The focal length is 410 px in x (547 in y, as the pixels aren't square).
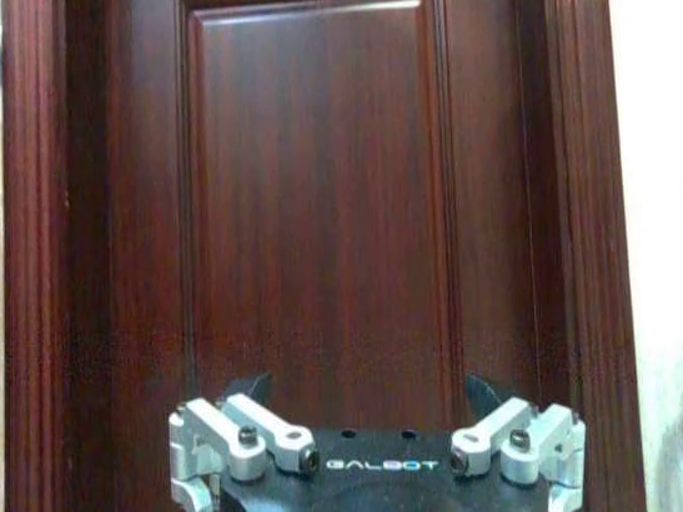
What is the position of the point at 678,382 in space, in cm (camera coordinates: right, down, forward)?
(44.9, 12.6, 53.0)

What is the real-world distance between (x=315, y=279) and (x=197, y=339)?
0.204m

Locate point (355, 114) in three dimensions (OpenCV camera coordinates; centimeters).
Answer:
(2.3, -17.5, 66.6)

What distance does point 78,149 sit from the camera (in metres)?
0.596

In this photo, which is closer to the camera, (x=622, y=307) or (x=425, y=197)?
(x=622, y=307)

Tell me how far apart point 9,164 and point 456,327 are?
0.666 meters

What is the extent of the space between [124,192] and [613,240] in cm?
73.1

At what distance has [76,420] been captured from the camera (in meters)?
0.571

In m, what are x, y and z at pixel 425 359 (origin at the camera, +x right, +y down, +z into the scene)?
(0.134, 0.123, 0.650)

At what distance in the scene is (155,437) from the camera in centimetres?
65.9

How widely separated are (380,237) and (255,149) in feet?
0.761

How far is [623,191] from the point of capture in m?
0.547

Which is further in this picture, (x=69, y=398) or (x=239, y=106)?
(x=239, y=106)

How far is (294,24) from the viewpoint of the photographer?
0.675 metres

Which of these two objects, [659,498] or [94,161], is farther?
[94,161]

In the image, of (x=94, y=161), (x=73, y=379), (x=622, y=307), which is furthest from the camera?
(x=94, y=161)

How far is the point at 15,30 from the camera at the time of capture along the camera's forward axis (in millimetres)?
563

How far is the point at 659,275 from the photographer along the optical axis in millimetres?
539

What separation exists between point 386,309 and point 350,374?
9.7cm

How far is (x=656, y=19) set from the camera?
553 mm

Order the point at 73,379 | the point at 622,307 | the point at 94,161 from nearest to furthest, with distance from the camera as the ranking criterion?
the point at 622,307 < the point at 73,379 < the point at 94,161

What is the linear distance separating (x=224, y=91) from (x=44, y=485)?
489mm

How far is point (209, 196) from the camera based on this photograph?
0.668 meters
